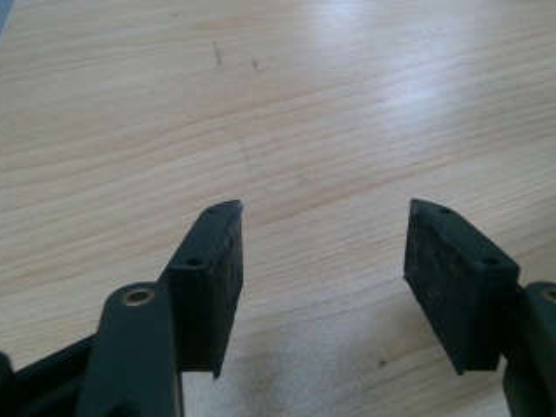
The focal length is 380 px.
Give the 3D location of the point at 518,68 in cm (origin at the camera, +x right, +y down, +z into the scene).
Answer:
(13.5, -7.9, 20.6)

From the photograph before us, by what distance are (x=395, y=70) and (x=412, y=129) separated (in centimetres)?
5.2

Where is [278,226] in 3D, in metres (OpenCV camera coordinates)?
(0.000, 0.007, 0.155)

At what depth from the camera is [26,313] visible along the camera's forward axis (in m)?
0.141

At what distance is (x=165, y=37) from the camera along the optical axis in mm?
263

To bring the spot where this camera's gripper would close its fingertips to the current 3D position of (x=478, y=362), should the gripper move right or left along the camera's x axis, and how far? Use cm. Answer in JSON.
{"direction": "right", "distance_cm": 2.8}

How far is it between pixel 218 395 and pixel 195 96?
0.524 ft

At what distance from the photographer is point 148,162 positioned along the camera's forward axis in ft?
0.609

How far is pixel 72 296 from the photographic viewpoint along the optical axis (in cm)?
14.3

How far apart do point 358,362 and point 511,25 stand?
23.7 cm

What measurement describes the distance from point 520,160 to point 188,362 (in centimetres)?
16.2

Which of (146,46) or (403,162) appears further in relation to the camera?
(146,46)

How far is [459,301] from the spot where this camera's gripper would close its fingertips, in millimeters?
46

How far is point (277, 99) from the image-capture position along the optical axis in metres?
0.207

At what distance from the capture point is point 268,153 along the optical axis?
7.16 inches

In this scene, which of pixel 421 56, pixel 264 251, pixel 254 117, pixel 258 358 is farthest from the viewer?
pixel 421 56

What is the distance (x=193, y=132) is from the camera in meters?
0.197

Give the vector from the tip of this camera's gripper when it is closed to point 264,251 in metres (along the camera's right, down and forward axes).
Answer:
(-0.018, 0.009, 0.035)

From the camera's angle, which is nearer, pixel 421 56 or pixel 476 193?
pixel 476 193

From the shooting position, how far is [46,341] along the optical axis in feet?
0.438

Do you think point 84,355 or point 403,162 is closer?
point 84,355

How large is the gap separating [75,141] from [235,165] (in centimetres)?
9.1

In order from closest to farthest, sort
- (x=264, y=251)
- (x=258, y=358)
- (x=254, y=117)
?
(x=258, y=358) < (x=264, y=251) < (x=254, y=117)

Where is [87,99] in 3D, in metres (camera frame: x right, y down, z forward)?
(-0.112, -0.064, 0.224)

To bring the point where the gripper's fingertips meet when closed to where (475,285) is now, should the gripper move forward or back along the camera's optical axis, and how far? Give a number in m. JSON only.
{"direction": "back", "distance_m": 0.043}

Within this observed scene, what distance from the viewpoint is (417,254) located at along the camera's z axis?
97 millimetres

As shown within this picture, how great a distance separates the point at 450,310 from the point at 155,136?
0.544ft
